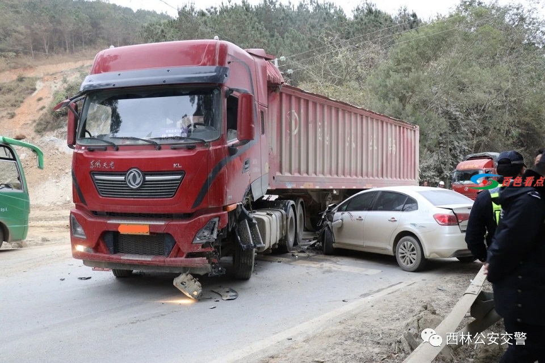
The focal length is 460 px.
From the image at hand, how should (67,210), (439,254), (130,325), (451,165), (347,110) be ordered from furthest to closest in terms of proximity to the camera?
(451,165), (67,210), (347,110), (439,254), (130,325)

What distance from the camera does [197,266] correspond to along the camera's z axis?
559 cm

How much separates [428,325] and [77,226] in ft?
14.5

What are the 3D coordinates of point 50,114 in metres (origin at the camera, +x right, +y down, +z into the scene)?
(-16.90, -5.07, 35.03)

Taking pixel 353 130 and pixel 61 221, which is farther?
pixel 61 221

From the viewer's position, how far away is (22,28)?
5019 centimetres

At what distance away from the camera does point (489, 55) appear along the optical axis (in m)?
30.3

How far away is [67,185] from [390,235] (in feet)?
76.7

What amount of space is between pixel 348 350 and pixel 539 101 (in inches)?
1368

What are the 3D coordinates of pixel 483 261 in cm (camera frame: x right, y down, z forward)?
(159, 61, 347)

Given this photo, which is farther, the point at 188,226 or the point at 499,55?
the point at 499,55

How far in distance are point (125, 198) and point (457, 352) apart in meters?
4.02

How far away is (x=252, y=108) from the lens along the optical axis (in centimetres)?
587

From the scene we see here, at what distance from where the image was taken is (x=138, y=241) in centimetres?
580

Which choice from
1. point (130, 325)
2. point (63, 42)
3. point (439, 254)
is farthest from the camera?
point (63, 42)

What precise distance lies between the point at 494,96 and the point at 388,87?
334 inches

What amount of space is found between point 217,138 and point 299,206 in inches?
198

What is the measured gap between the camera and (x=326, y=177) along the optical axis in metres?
10.8

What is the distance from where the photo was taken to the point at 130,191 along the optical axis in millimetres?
5641

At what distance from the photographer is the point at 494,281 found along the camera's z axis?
2.72m

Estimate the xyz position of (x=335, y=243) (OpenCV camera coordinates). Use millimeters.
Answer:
(1261, 1227, 9180)

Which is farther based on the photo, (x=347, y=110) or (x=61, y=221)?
(x=61, y=221)

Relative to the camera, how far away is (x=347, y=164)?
1176cm
